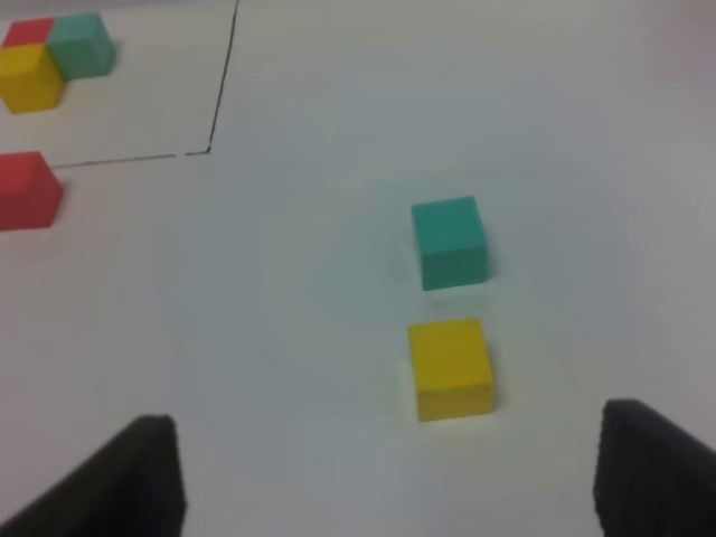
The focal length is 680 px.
Input: Project the fingertip-to-loose red cube vector onto the approach axis: how long is it?
Output: 333 mm
Input: Quick one: is the loose red cube leftward of the tool tip? Return a boolean.
Output: true
